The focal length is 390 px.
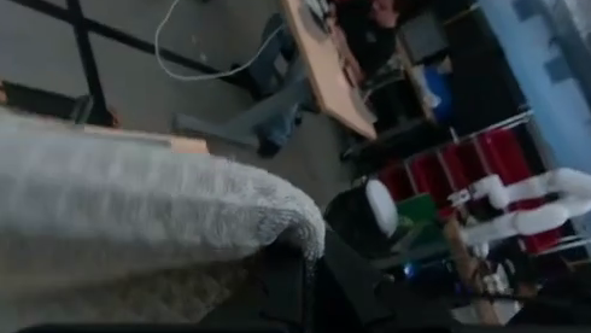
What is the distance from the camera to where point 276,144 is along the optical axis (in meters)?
2.630

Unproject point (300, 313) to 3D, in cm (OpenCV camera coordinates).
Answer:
(0.1, 2.4, 6.3)

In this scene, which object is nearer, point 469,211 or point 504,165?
point 469,211

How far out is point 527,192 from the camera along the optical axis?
1815 millimetres

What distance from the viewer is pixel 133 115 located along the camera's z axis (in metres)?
1.757

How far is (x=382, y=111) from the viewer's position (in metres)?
3.990

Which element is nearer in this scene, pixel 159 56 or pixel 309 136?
pixel 159 56

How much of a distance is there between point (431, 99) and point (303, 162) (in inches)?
59.75

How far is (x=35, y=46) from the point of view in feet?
4.762

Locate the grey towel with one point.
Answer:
[63, 221]

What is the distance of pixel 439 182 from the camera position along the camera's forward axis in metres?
3.889

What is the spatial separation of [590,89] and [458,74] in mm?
1149

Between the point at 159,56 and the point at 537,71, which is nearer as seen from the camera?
the point at 159,56

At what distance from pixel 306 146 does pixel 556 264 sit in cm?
240.8

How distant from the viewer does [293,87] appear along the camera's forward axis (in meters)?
2.118

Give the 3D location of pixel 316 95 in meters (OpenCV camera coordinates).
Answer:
(0.084, -0.289, 1.632)

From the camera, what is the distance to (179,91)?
6.957ft

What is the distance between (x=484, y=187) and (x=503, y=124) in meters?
2.266
